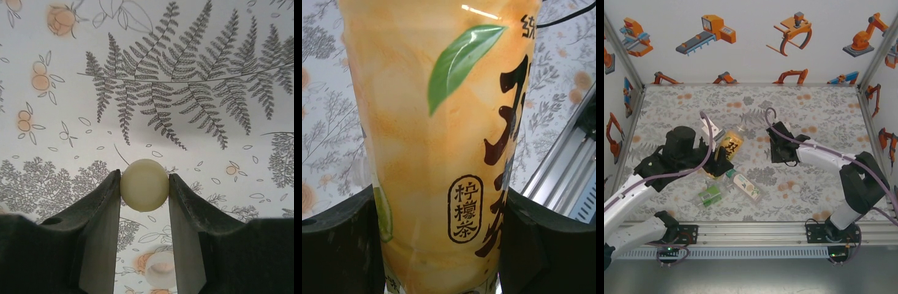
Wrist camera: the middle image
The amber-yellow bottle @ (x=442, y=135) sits 6.5 cm from the camera.
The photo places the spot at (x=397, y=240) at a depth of 8.7 cm.
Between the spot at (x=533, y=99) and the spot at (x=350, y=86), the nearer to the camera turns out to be the spot at (x=350, y=86).
